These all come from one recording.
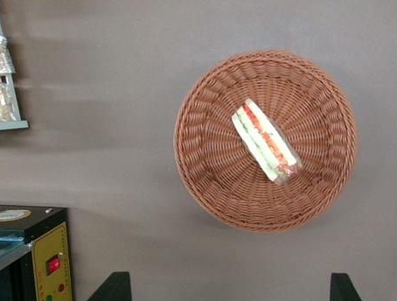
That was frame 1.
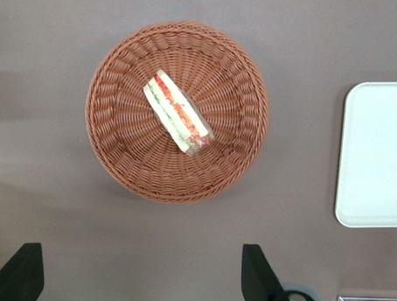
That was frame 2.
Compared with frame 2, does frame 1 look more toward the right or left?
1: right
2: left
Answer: 2
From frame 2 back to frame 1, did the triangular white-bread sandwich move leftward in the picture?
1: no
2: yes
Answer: 1
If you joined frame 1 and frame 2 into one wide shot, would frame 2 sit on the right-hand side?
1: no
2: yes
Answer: 2
